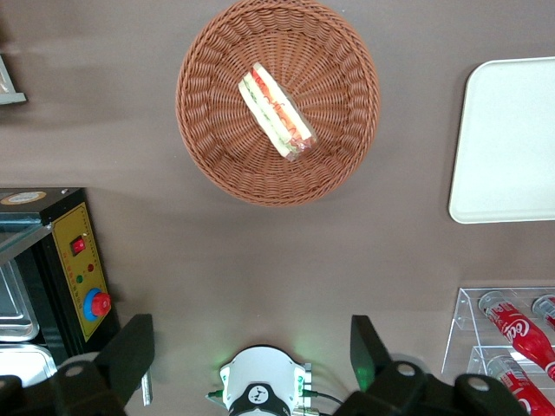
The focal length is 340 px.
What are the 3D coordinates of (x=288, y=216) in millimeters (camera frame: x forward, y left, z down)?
(606, -15, 7)

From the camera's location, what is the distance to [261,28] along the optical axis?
18.72 inches

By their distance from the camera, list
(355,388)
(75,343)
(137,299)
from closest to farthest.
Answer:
(75,343) < (137,299) < (355,388)

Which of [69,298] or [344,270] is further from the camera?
[344,270]

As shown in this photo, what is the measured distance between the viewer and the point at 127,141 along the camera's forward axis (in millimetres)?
559

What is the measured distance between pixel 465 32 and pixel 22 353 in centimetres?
88.6

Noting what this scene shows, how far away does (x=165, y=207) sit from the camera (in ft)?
1.98

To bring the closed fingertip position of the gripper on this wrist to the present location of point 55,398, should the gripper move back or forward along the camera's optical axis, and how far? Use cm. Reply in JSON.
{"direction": "back", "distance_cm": 7.0}

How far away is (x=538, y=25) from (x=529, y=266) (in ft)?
1.36

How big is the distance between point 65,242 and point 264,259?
0.34 meters

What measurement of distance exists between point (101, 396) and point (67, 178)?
606 mm

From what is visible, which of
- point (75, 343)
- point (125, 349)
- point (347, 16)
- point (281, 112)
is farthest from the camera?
point (75, 343)

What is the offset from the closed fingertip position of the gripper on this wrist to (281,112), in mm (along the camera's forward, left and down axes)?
(279, -14, -184)

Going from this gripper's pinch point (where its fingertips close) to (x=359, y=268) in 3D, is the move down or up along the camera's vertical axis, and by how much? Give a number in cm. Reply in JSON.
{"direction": "down", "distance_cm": 5.4}

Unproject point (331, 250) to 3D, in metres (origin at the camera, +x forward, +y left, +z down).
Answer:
(0.632, -0.097, 0.072)

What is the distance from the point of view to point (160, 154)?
1.858 ft

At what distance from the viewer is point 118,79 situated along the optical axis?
20.51 inches

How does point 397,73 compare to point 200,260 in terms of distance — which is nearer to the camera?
point 397,73

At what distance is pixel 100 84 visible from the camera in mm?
524

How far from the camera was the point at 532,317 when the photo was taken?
0.67 meters

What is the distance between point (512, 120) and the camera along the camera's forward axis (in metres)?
0.53

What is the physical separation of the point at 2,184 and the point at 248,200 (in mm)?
446

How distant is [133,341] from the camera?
0.13m

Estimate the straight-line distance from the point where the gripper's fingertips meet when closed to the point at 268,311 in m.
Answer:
0.55

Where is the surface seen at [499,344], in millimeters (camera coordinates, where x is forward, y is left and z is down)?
(693, -455, 274)

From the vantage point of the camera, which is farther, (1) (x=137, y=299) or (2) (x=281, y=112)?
(1) (x=137, y=299)

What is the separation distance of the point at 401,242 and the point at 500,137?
0.24 meters
